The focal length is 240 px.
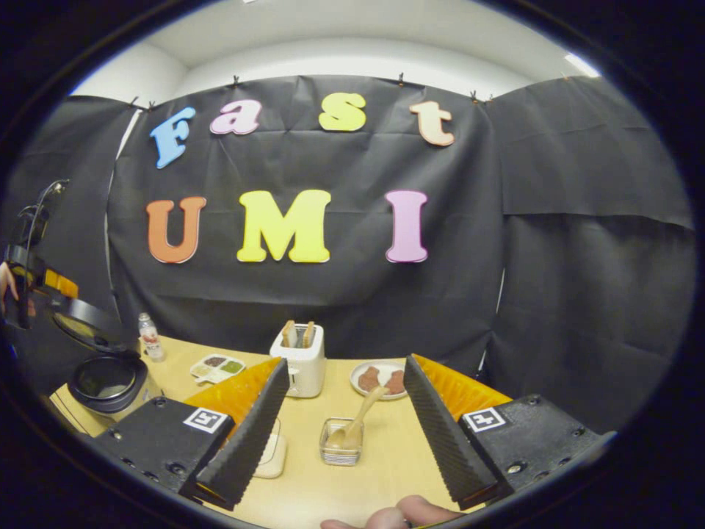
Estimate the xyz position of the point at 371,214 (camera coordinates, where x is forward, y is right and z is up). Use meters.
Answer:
(0.855, 0.070, 0.211)

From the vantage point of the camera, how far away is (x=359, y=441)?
307 mm

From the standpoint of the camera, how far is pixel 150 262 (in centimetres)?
71.9

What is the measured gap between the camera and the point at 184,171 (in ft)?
2.371

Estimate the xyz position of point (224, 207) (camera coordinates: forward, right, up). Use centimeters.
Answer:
(78.7, -48.9, 25.1)

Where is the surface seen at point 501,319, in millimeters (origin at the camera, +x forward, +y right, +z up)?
(832, 633, -261)

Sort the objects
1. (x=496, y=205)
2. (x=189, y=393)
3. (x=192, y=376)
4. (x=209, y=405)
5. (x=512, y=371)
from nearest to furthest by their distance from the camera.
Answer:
(x=209, y=405) → (x=189, y=393) → (x=192, y=376) → (x=512, y=371) → (x=496, y=205)

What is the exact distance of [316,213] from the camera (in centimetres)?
84.8

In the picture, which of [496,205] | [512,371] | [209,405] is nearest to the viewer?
[209,405]

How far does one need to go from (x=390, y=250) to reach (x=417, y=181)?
1.076ft

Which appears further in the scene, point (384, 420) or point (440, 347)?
point (440, 347)

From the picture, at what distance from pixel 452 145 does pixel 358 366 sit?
1048 millimetres

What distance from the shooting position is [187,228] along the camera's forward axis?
762 millimetres

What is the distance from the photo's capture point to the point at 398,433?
0.381 m

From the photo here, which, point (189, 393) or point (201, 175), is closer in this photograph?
point (189, 393)

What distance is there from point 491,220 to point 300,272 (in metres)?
0.820

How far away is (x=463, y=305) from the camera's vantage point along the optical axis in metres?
0.894

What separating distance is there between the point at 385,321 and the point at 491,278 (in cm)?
49.8

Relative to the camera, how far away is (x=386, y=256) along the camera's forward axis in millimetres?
863

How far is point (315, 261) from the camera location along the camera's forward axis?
0.862 metres

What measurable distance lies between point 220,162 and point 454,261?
1050 mm

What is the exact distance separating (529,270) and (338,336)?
2.647ft

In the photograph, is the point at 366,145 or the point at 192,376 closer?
the point at 192,376
